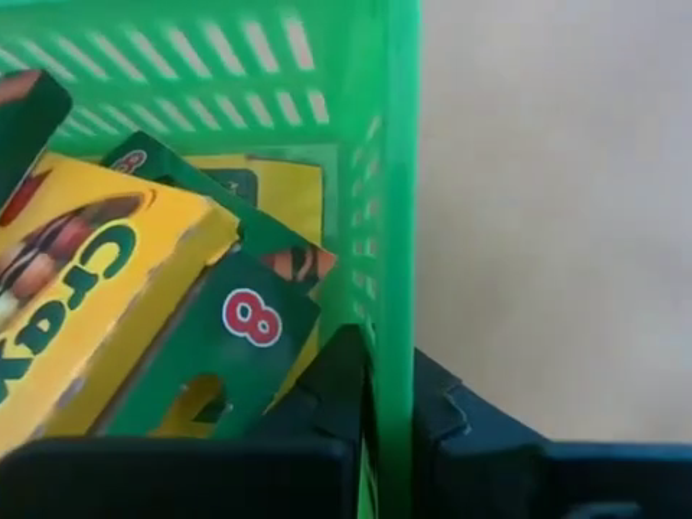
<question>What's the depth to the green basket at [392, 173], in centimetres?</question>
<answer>7.1 cm</answer>
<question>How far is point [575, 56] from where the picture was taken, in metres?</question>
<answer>0.128 m</answer>
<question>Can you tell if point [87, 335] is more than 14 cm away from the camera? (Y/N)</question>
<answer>N</answer>
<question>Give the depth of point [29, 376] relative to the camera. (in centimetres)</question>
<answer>8.3 cm</answer>
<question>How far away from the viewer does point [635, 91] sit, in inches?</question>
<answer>5.0 in</answer>
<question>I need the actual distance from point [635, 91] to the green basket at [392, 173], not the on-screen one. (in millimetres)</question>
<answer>95 mm</answer>
